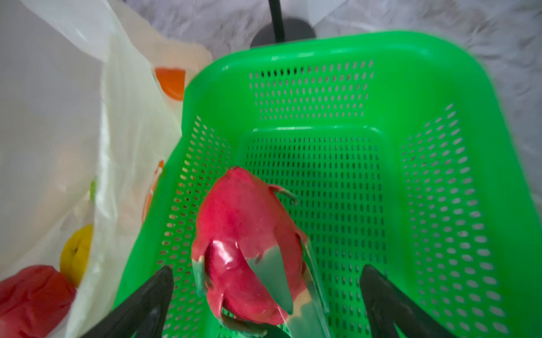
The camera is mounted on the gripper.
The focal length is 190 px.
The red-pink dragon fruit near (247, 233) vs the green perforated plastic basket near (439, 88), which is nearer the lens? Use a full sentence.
Depth-wise, of the red-pink dragon fruit near (247, 233) and the green perforated plastic basket near (439, 88), the nearer is the red-pink dragon fruit.
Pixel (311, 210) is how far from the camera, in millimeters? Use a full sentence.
The scene depth at pixel (311, 210) is 225 mm.
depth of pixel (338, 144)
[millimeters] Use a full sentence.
In camera coordinates, pixel (338, 144) has a depth of 245 mm.
